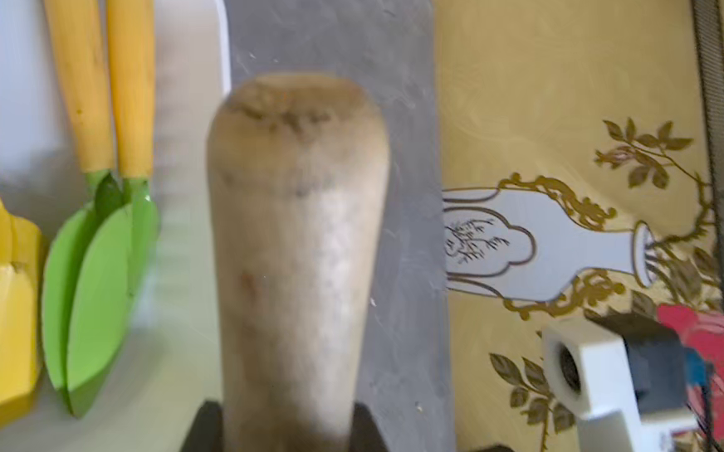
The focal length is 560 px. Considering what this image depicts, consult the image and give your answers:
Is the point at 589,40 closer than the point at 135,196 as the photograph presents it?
No

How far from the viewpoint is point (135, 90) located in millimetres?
254

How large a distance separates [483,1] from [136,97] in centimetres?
57.9

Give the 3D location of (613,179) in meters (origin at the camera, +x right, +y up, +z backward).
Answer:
(0.276, 0.056, -0.681)

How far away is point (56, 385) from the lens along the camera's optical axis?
0.247 metres

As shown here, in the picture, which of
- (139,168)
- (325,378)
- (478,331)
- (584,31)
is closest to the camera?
(325,378)

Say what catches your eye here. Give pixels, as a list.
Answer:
- shovel [291, 283]

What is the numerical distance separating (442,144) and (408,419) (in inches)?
12.90

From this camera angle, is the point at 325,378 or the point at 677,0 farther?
the point at 677,0

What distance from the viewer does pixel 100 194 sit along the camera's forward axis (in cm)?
24.6

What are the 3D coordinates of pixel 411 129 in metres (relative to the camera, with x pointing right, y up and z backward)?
(0.051, 0.103, -0.628)

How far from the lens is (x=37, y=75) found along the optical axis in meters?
0.242

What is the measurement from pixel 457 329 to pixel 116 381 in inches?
21.69

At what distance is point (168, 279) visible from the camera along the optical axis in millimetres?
301

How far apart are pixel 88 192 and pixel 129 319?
0.211ft

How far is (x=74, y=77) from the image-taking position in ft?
0.773

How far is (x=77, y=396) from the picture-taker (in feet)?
0.849

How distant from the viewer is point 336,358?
69 mm
